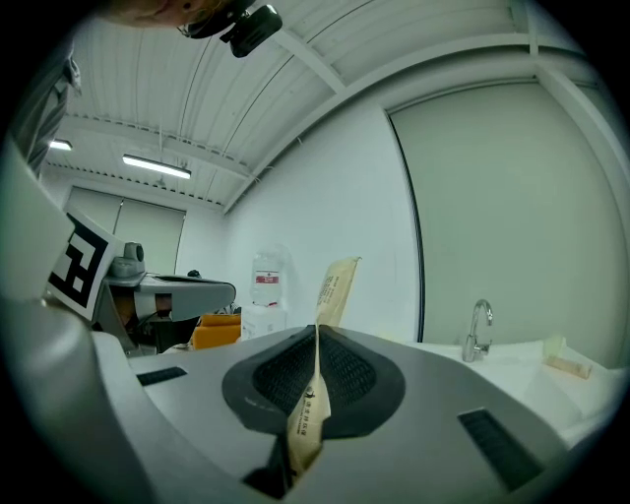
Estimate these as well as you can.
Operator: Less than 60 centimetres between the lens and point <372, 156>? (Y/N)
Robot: N.
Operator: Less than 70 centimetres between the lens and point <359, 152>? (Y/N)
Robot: N.
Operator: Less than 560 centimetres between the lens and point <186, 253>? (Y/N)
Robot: Y.
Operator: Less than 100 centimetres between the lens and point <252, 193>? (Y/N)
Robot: N.
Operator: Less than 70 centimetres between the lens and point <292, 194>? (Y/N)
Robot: N.
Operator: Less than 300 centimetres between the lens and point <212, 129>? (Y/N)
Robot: Y.
